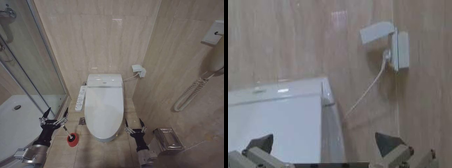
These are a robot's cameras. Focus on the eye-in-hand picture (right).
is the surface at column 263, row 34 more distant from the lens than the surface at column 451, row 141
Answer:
Yes.
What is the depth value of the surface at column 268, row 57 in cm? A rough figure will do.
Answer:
83 centimetres.
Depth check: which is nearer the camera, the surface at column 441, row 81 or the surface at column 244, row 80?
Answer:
The surface at column 441, row 81.
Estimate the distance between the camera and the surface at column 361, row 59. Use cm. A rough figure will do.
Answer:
85 centimetres.
